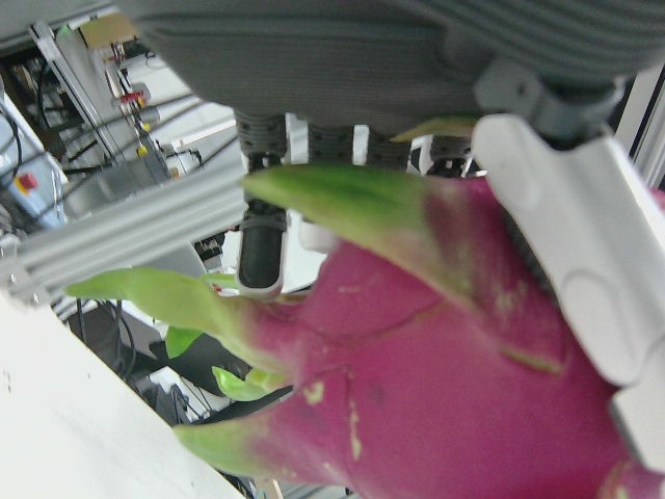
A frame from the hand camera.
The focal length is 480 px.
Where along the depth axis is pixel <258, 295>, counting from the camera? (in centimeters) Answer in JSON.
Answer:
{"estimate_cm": 13.6}
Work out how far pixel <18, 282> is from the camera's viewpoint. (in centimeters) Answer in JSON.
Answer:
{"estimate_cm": 47.1}
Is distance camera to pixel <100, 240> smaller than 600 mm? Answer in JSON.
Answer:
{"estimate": true}
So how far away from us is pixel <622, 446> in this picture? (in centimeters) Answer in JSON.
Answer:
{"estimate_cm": 7.9}
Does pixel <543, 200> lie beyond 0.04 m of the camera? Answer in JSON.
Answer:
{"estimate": true}
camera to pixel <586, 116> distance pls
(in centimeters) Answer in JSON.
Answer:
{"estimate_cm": 6.6}
